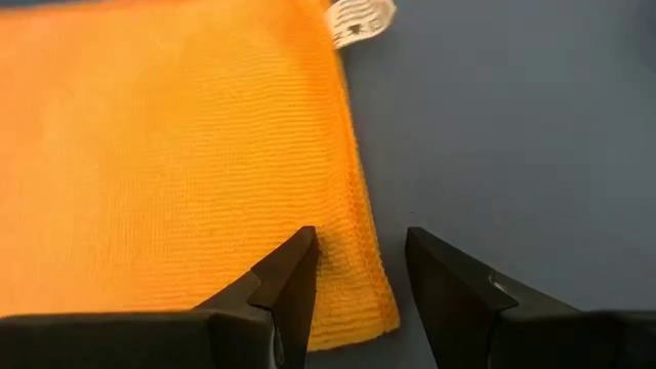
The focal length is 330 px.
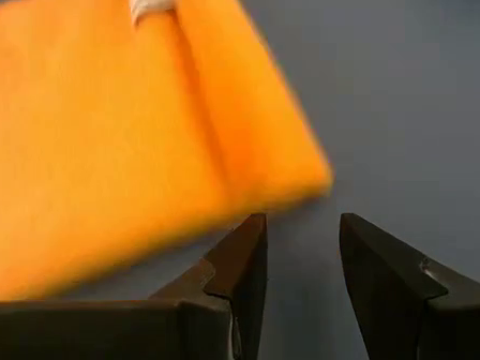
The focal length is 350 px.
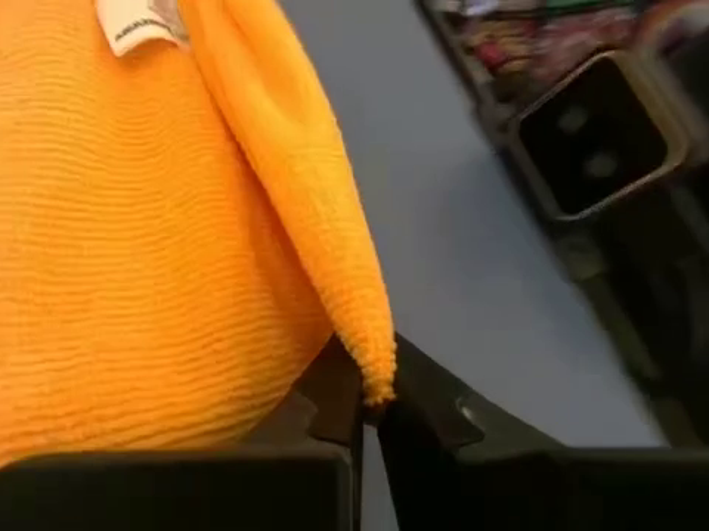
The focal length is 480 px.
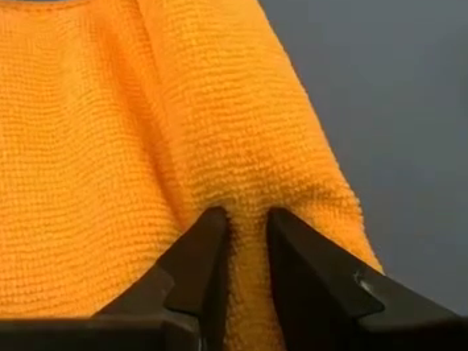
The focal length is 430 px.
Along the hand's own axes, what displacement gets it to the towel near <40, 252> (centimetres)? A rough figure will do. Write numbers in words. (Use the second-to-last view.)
Left seven centimetres, then up two centimetres, then forward zero centimetres
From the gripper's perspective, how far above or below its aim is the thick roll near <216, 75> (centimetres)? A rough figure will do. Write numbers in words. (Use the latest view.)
Up four centimetres
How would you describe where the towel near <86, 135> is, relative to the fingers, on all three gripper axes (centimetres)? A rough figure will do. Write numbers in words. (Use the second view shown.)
Left nine centimetres, then up two centimetres, then forward four centimetres
